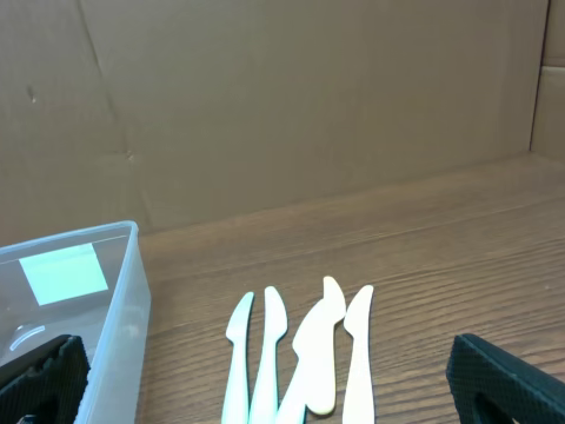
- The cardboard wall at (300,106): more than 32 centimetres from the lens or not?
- yes
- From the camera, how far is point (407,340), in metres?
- roughly 0.340 metres
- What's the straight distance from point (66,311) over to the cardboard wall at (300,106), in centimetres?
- roughly 42.3 centimetres
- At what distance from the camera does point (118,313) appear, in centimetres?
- roughly 28.6 centimetres
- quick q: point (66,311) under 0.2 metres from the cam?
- no
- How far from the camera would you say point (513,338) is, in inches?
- roughly 12.8 inches
